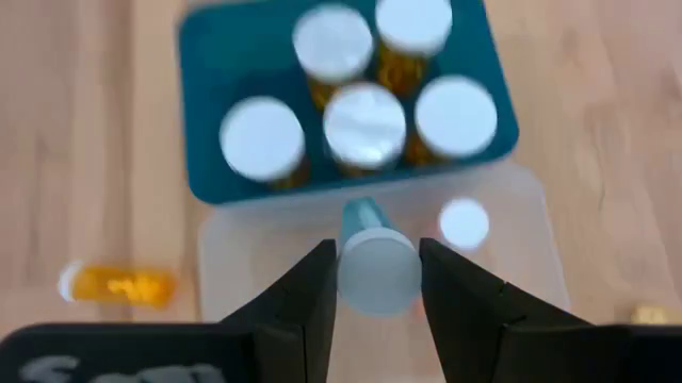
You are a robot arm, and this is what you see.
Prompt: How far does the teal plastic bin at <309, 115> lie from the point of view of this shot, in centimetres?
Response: 26.2 cm

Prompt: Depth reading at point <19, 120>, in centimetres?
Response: 26.5 cm

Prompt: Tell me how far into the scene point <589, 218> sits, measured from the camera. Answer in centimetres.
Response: 24.5 cm

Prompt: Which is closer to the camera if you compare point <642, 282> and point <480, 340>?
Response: point <480, 340>

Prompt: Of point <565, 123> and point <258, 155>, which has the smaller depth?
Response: point <258, 155>

